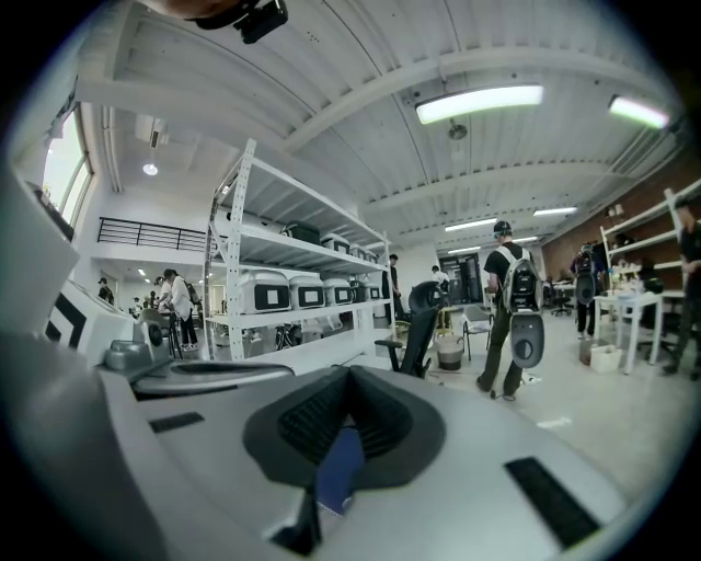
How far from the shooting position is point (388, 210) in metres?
3.327

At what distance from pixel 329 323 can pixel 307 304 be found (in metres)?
1.195

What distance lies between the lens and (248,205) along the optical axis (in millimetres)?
1092

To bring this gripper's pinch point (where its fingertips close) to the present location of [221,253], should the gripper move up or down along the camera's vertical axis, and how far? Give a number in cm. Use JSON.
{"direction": "up", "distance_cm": 19.6}

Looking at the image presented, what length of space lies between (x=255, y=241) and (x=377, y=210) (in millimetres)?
2651

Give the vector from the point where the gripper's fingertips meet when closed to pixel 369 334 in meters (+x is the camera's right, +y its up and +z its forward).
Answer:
(0.221, -0.584, 1.849)

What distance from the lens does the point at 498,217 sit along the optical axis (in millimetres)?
3286

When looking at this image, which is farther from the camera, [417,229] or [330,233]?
[417,229]

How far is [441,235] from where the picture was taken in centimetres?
447.5

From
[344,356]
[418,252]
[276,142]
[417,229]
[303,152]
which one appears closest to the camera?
[344,356]

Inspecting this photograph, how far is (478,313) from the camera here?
7.303 ft

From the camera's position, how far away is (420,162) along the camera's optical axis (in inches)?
76.09

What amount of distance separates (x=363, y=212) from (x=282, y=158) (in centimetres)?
189.1

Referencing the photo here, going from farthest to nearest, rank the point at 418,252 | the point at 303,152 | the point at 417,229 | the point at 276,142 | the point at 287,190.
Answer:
the point at 418,252 → the point at 417,229 → the point at 303,152 → the point at 276,142 → the point at 287,190

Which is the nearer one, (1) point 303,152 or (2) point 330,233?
(2) point 330,233

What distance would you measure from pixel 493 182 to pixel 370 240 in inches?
90.88

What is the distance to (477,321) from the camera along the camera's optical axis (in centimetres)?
215.3

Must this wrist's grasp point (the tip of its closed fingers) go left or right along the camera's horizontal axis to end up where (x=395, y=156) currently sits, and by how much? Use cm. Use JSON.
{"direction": "right", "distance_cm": 58.8}

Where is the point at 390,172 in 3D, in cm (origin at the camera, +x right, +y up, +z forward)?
(57.6, 165.7, 217.8)

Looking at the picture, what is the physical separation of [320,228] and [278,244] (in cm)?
91.5

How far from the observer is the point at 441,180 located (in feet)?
7.468

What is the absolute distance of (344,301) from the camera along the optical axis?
147.9 centimetres

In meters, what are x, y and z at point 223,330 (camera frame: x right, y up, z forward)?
(-3.870, -1.442, 4.148)

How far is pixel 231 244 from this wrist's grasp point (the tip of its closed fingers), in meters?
0.748

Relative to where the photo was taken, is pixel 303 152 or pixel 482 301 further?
pixel 482 301

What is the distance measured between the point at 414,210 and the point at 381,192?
105.9 centimetres

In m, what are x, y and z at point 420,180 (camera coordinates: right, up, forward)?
(1.109, 1.676, 2.332)
